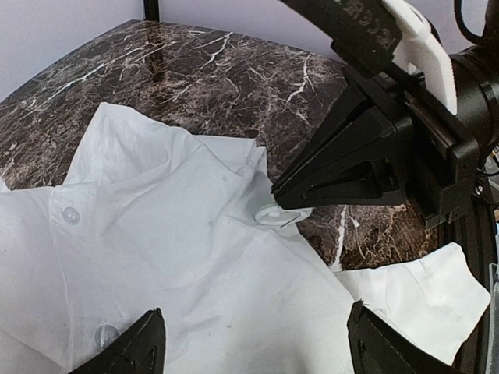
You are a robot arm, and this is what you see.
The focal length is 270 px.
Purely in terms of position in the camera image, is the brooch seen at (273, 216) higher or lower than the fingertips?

higher

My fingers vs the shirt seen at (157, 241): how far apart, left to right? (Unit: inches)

left 2.3 inches

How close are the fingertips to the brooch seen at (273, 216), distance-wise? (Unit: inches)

3.8 inches

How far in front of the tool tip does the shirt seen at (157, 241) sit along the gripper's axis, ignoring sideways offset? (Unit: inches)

2.7 inches

